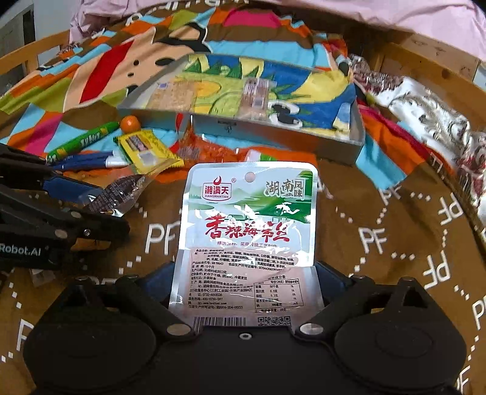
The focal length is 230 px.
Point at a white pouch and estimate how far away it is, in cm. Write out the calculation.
Pixel: (248, 231)
Edges: (178, 246), (314, 244)
Apparent size = √((314 − 178)² + (246 − 244)²) = 136 px
Real size ≈ 9.0 cm
Distance = focal length × real size / apparent size = 230 × 9.0 / 136 = 15.2 cm
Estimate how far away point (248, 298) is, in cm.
12.0
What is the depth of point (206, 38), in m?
0.427
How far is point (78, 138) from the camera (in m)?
0.235
